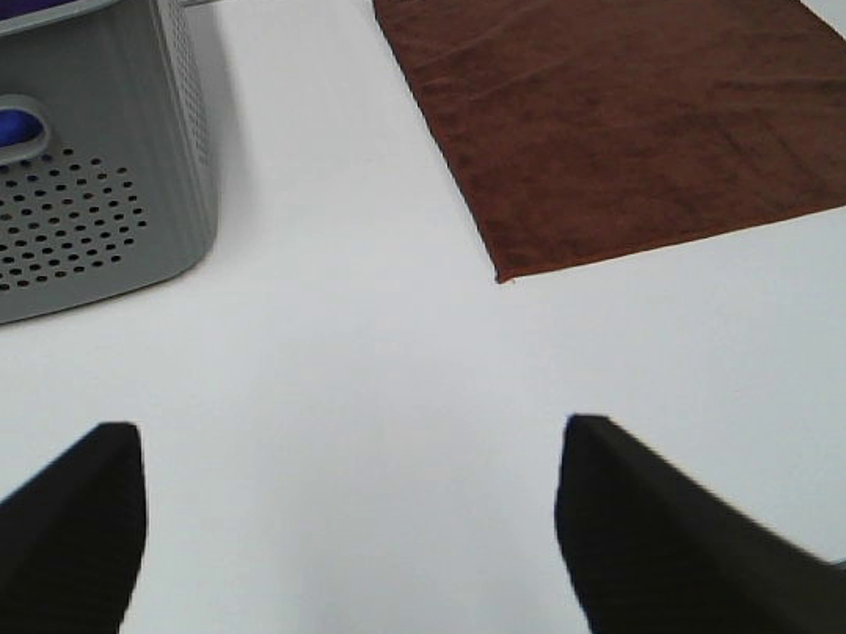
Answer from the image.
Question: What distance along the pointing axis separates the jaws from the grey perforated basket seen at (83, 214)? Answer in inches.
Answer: 11.6

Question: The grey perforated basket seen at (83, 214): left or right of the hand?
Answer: left

